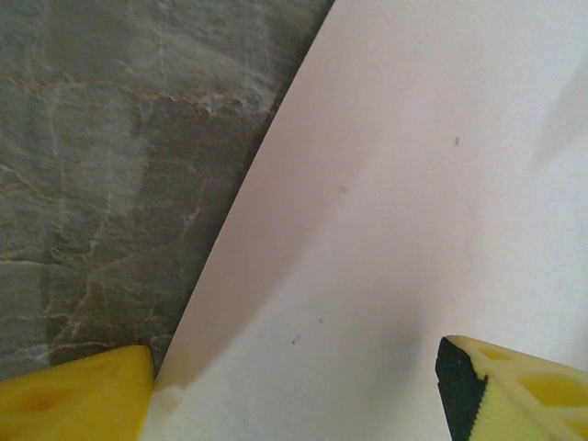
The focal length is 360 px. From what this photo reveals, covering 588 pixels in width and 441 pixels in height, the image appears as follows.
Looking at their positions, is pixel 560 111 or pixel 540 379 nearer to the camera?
pixel 540 379

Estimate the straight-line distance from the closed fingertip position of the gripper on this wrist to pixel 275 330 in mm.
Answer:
10

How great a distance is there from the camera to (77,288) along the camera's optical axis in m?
0.086

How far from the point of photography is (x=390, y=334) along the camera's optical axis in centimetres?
11.1

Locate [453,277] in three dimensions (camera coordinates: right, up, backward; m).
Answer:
(0.051, -0.017, -0.111)

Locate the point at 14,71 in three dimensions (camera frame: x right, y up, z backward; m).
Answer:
(-0.056, 0.030, -0.072)

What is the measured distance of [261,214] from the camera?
0.092 meters

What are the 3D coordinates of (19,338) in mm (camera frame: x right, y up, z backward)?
(-65, -28, -86)

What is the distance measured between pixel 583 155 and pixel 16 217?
6.18 inches

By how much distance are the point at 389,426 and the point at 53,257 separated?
0.113 metres

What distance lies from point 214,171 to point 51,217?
3.8 centimetres

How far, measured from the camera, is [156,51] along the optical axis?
0.254 feet

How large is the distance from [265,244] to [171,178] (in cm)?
2.8

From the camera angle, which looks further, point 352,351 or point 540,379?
point 352,351

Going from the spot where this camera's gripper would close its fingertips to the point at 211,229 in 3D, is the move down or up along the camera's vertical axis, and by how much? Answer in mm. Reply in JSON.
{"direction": "up", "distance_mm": 33}

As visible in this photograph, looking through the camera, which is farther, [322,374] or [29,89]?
[322,374]

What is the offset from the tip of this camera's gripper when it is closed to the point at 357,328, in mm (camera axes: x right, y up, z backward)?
(19, 3, -14)

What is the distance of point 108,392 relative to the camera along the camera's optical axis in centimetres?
7.4

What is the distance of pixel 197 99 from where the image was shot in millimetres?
82

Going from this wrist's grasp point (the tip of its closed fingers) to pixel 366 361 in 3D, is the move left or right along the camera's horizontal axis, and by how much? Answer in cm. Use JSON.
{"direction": "right", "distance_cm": 2.2}

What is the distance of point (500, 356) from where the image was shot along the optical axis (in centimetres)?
7.7

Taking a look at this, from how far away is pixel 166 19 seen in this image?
0.250 feet

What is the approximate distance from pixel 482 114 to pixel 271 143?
0.198 feet

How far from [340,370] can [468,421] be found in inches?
1.54

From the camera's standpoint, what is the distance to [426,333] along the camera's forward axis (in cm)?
11.4
